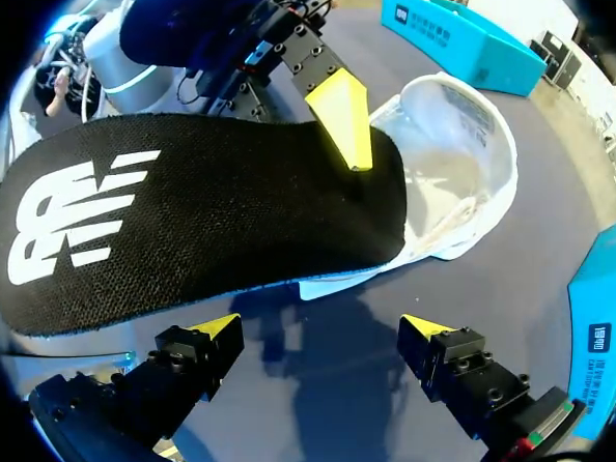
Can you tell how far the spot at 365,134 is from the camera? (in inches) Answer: 3.0 inches
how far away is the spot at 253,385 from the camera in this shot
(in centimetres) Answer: 17.5 centimetres
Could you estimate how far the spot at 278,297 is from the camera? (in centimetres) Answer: 20.2 centimetres
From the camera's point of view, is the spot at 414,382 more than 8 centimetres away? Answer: Yes
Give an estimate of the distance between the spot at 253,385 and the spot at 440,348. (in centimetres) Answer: 19.3 centimetres
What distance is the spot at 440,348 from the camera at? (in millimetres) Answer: 59 millimetres
